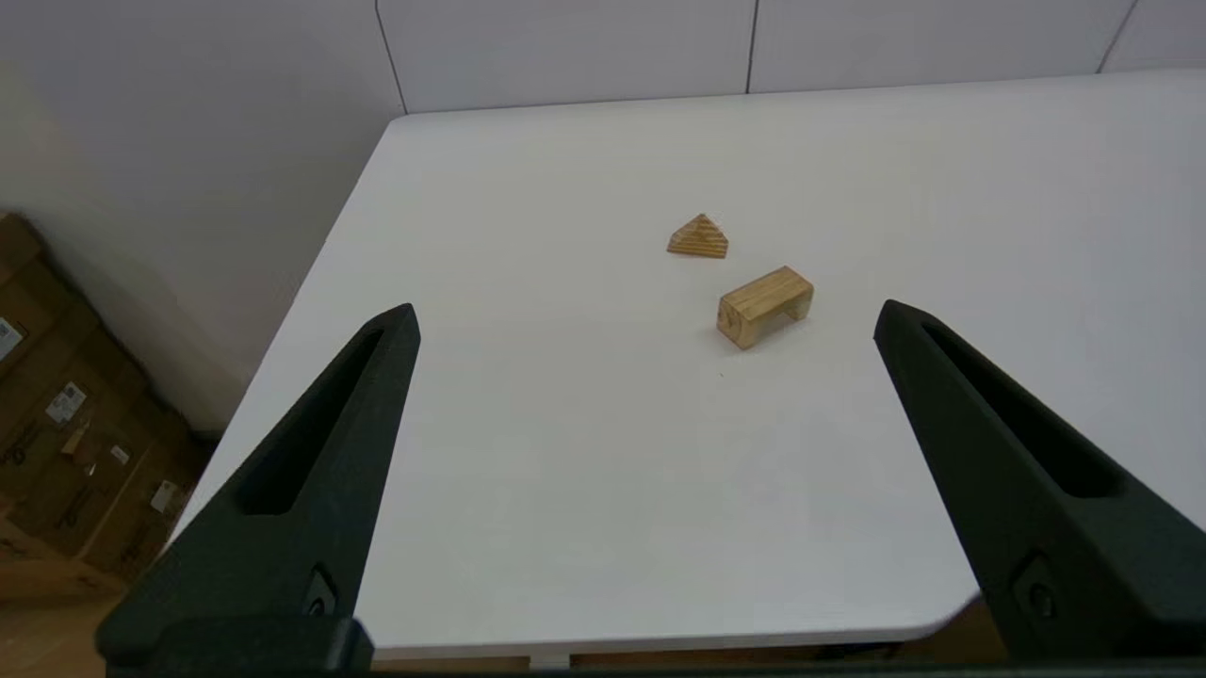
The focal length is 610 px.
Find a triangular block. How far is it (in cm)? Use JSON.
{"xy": [697, 238], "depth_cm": 49.3}
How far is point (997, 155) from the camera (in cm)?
57.6
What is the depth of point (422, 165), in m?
0.618
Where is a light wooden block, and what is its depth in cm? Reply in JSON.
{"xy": [776, 295], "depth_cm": 41.0}
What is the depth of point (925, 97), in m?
0.671
